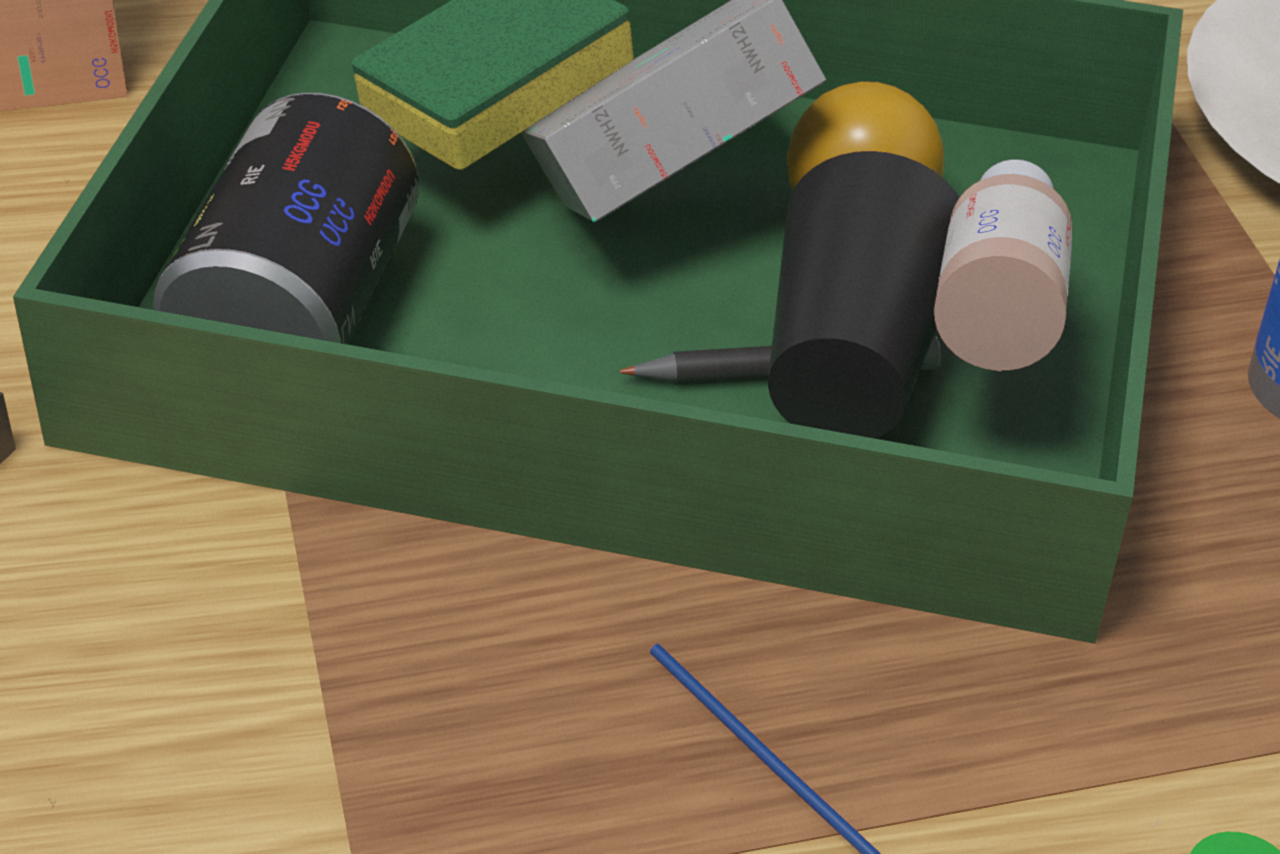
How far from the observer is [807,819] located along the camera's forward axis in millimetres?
757

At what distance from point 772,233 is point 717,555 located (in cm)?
19.5

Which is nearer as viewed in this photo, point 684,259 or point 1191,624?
point 1191,624

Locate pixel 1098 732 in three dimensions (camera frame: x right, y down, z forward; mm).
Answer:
(158, 105, 787)

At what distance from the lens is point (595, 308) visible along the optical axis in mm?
935

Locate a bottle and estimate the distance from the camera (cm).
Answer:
(1005, 269), 81.0 cm

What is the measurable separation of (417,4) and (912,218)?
0.30 m

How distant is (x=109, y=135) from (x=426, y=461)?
0.28 m

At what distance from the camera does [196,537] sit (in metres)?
0.84

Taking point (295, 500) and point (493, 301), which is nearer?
point (295, 500)

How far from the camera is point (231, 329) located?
2.663 ft

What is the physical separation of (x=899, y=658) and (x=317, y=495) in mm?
225

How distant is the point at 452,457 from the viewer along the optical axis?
826mm

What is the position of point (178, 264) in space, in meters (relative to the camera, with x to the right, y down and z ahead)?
(-0.171, -0.060, 0.849)

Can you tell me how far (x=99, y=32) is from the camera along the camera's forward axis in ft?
3.31

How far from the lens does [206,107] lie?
3.160 feet

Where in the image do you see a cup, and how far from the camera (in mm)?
(857, 291), 842 mm

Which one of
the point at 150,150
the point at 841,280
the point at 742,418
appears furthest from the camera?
the point at 150,150

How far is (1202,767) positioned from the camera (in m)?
0.78
